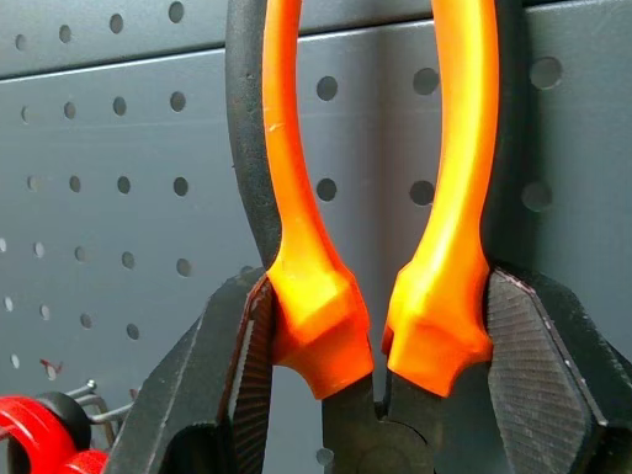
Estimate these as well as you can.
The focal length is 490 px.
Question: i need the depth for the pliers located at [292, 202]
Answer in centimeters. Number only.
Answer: 8.3

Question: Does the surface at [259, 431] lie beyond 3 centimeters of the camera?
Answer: Yes.

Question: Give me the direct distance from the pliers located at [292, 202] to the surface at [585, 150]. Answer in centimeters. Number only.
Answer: 6.0

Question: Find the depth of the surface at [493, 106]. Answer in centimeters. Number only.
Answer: 8.2

